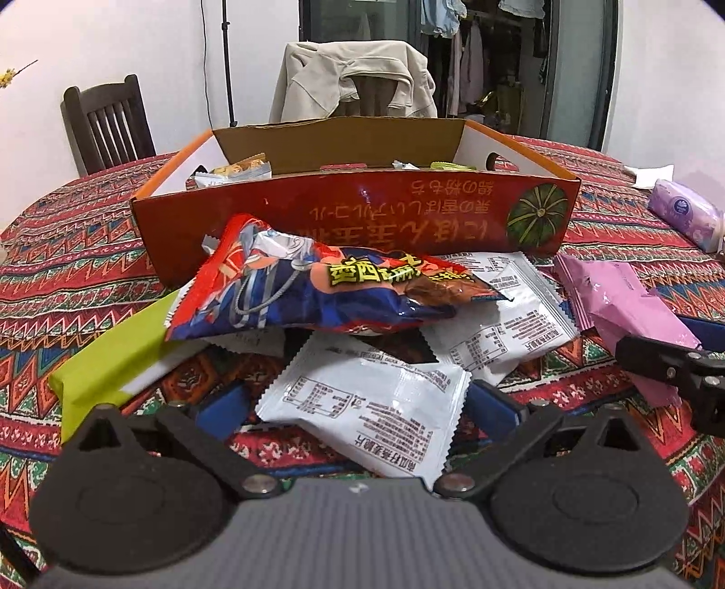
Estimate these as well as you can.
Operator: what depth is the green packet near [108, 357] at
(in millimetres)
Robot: 135 mm.
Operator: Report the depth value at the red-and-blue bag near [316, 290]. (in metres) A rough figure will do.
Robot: Estimated at 0.13 m.
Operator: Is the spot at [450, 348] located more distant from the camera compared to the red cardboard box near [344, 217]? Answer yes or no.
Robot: No.
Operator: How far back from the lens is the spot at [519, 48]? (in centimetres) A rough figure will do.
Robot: Its depth is about 268 cm.
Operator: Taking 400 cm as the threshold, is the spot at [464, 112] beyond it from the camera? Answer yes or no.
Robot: No.
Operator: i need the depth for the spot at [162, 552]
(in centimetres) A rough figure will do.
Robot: Roughly 3 cm.
